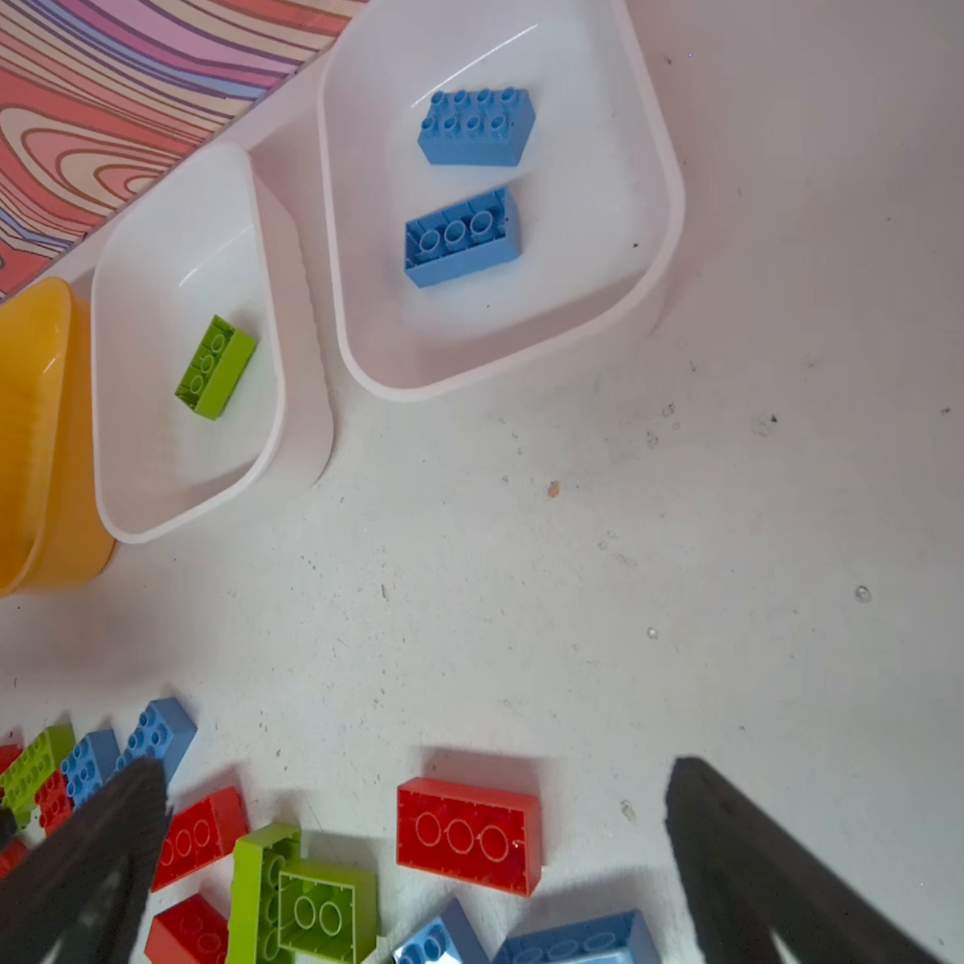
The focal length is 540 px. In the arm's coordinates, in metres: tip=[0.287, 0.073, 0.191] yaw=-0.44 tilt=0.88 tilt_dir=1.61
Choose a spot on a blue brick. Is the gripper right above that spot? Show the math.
Blue brick: at (475, 128)
Going straight down, the gripper lands at: (600, 699)
Error right in the image ≈ -0.034 m
Error up in the image ≈ 0.291 m
Image right, in the arm's axes = (cos(yaw), sin(yaw)) = (cos(-0.44), sin(-0.44)) = (0.905, -0.426)
Image up, in the arm's axes = (-sin(yaw), cos(yaw)) = (0.426, 0.905)
Move = error right * image right + error up * image up = -0.034 * (0.905, -0.426) + 0.291 * (0.426, 0.905) = (0.093, 0.278) m
New position = tip + move = (0.287, 0.073) + (0.093, 0.278) = (0.380, 0.351) m
Length of the move = sqrt(0.093^2 + 0.278^2) = 0.293 m
Lined up (within 0.02 m)? 0.293 >= 0.02, so no
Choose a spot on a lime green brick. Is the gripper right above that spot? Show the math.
Lime green brick: at (266, 851)
Going straight down, the gripper lands at: (600, 699)
Error right in the image ≈ -0.172 m
Error up in the image ≈ -0.074 m
Image right, in the arm's axes = (cos(yaw), sin(yaw)) = (cos(-0.44), sin(-0.44)) = (0.905, -0.426)
Image up, in the arm's axes = (-sin(yaw), cos(yaw)) = (0.426, 0.905)
Move = error right * image right + error up * image up = -0.172 * (0.905, -0.426) + (-0.074) * (0.426, 0.905) = (-0.187, 0.006) m
New position = tip + move = (0.287, 0.073) + (-0.187, 0.006) = (0.100, 0.079) m
Length of the move = sqrt((-0.187)^2 + 0.006^2) = 0.187 m
Lined up (within 0.02 m)? 0.187 >= 0.02, so no
